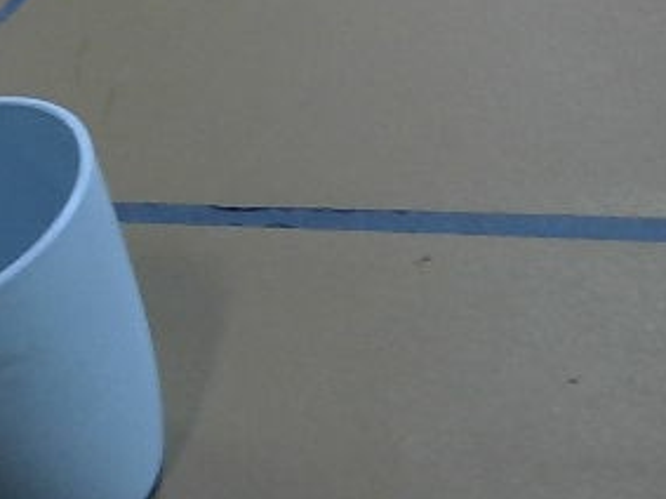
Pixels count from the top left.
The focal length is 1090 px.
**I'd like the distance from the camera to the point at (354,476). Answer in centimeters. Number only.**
30.0

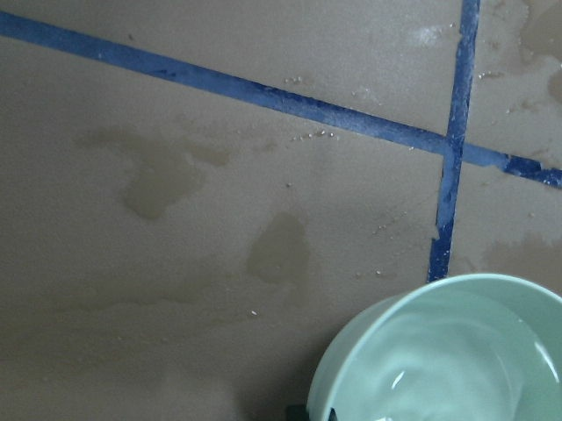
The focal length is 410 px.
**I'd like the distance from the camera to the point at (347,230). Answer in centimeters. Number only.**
18.2

